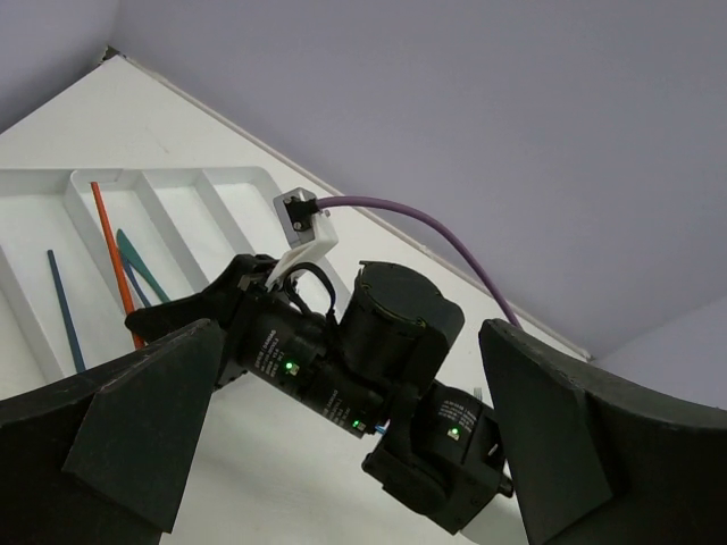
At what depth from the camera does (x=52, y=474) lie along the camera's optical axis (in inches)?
2.78

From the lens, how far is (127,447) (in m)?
0.09

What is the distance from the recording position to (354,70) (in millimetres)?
656

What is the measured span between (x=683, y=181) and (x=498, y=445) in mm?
694

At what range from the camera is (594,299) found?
0.95 metres

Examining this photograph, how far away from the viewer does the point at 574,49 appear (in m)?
0.61

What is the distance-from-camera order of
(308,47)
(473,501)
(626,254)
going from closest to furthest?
(473,501) → (308,47) → (626,254)

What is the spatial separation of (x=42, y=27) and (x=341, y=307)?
17.88 inches

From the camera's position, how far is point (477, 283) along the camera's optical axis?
926mm

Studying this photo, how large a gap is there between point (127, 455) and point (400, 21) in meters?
0.65

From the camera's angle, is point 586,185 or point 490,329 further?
point 586,185

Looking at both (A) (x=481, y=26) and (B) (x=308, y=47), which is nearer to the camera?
(A) (x=481, y=26)

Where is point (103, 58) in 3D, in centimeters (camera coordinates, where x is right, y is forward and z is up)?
(-39.5, 66.0, 33.1)

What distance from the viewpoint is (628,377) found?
1.01 metres

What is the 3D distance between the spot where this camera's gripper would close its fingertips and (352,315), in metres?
0.11

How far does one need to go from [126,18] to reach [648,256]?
3.204 feet

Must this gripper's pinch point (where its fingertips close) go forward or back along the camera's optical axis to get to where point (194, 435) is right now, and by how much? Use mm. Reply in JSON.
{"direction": "back", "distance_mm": 23}

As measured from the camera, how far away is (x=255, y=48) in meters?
0.65

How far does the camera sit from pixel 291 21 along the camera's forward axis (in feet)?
2.02

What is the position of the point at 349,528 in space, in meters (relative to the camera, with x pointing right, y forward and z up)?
(-0.017, 0.440, -0.249)

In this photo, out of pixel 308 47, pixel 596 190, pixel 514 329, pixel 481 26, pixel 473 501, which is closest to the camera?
pixel 514 329

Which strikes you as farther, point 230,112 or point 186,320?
point 230,112

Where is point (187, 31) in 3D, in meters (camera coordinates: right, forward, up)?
(-0.258, 0.635, 0.358)

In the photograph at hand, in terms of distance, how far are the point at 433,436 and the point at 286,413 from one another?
23.8cm

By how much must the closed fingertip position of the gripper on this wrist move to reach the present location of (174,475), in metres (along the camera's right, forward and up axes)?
(-0.044, -0.036, -0.034)

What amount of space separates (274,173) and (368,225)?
18.6 cm

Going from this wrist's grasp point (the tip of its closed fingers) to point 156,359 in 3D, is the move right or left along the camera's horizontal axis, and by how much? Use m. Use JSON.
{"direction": "left", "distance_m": 0.044}
